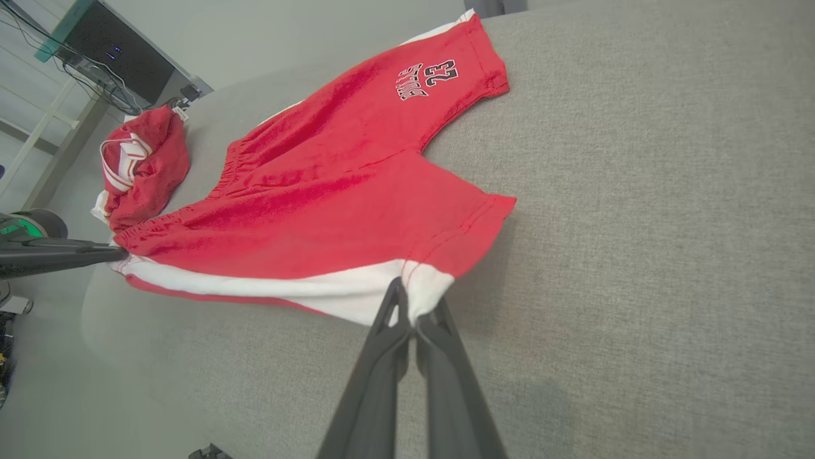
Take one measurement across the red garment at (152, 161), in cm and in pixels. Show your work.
True size ≈ 12.6 cm
Endpoints: (105, 186), (186, 145)
Size in pixels = √((186 - 105)² + (186 - 145)²) = 91 px
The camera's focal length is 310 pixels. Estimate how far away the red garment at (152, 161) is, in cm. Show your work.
Distance from the camera = focal length × true size / size in pixels = 310 × 12.6 / 91 = 42.9 cm
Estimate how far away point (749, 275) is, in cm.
15.4
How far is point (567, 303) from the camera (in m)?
0.185
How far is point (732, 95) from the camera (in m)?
0.192
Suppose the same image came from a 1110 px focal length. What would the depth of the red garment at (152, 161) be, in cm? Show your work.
Distance from the camera = focal length × true size / size in pixels = 1110 × 12.6 / 91 = 153.7 cm
